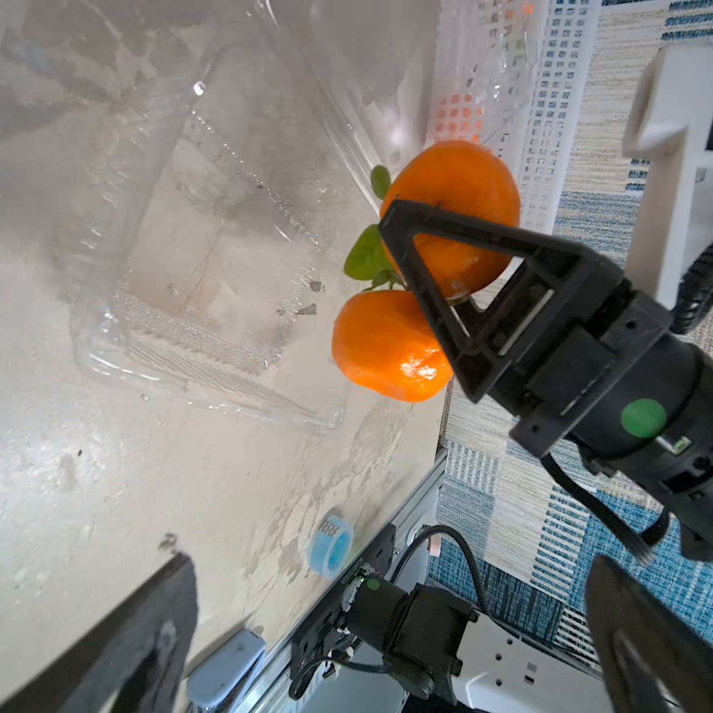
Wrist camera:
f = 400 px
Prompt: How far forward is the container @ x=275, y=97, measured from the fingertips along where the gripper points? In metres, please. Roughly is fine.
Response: Around 0.20 metres.

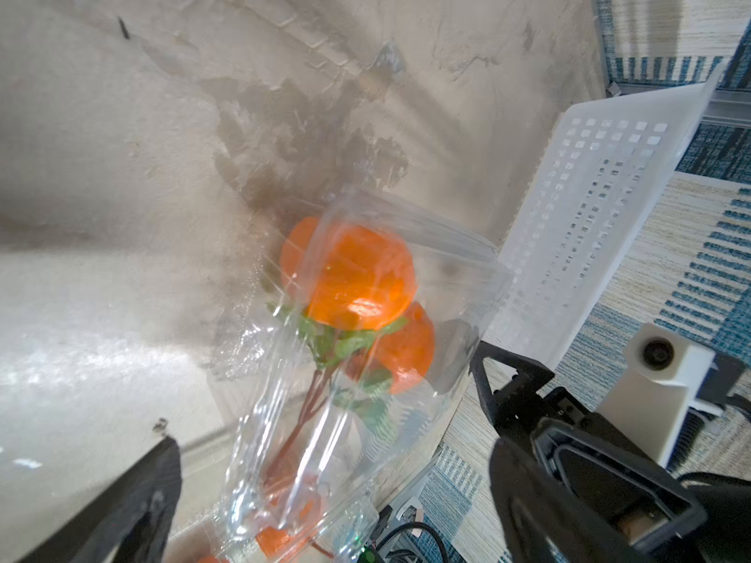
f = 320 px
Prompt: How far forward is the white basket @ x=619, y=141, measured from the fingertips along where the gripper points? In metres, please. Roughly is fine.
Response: Around 0.26 metres.

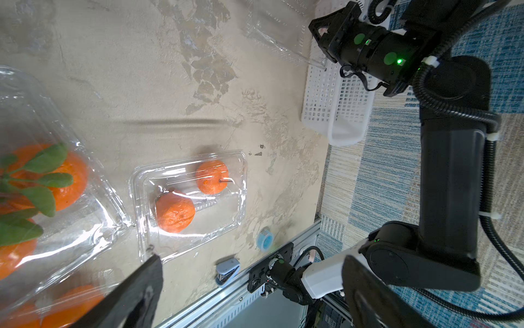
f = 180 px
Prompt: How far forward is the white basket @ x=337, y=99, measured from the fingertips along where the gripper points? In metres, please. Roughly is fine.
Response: Around 0.35 metres.

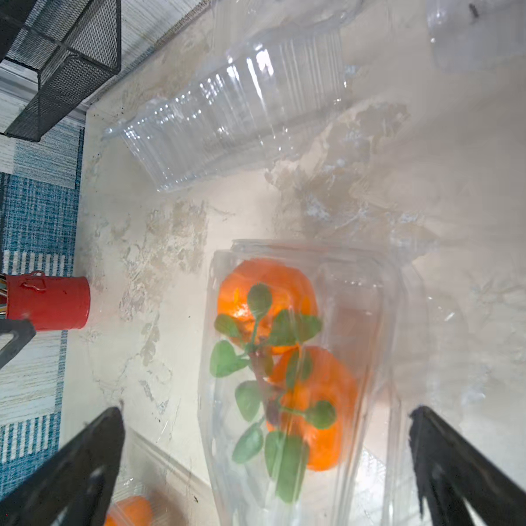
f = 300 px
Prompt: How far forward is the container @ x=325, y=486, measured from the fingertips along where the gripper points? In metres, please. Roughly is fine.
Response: Around 0.07 metres.

